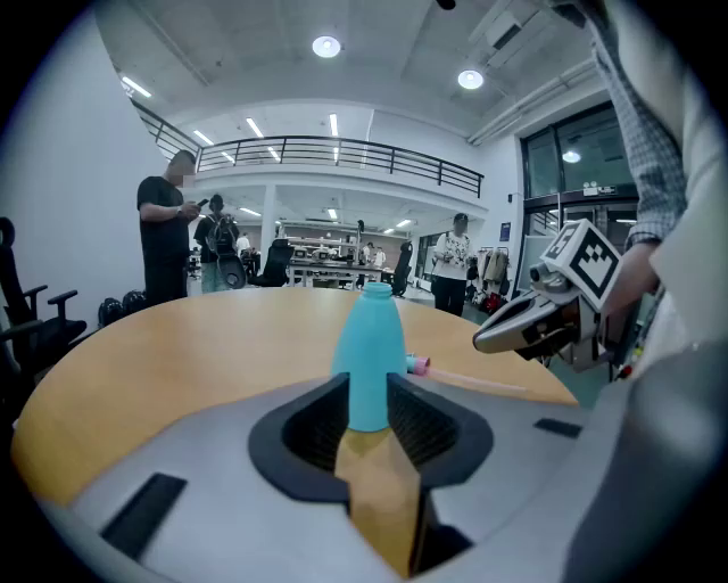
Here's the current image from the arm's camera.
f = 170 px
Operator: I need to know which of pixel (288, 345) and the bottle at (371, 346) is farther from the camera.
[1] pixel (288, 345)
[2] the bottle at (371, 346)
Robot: 1
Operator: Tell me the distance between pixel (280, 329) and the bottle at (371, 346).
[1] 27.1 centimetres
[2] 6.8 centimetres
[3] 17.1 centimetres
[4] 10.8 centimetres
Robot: 1
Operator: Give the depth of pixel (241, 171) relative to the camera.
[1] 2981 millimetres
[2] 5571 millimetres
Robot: 1
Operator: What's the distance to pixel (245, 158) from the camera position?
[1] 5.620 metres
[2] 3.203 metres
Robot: 2
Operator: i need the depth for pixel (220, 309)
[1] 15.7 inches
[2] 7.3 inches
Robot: 1
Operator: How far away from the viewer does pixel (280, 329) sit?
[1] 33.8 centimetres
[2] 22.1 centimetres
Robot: 1
